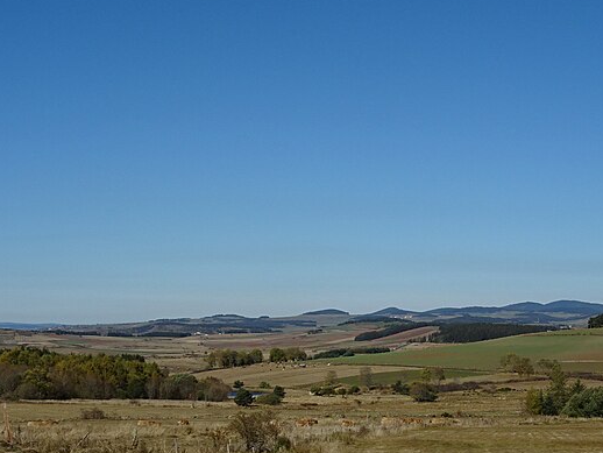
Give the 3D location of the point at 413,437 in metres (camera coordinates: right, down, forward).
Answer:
(5.78, 10.84, 44.86)

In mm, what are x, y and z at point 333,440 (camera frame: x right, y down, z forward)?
(1436, 9641, 39215)

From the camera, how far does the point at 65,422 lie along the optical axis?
51791 millimetres

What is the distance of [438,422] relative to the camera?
59835mm

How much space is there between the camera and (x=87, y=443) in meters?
33.3

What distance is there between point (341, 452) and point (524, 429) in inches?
815

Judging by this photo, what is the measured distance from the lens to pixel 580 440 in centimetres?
4258

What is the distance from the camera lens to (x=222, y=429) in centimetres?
4157

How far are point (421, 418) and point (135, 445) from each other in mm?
35178

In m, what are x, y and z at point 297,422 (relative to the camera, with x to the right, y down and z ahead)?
(-0.28, 13.10, 58.27)

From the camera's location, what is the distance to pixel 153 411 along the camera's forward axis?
7970 centimetres

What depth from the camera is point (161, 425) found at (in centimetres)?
5013

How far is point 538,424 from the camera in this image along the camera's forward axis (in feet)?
187

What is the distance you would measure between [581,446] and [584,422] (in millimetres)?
20218

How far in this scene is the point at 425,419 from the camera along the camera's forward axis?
6286 cm
